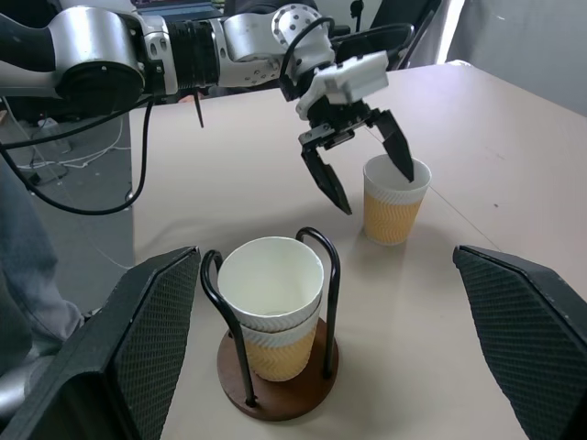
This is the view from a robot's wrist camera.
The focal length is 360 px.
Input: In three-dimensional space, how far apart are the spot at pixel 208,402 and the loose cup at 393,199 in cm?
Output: Around 24.9 cm
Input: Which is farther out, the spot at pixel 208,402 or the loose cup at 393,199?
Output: The loose cup at 393,199
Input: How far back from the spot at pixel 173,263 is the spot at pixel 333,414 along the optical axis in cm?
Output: Around 18.9 cm
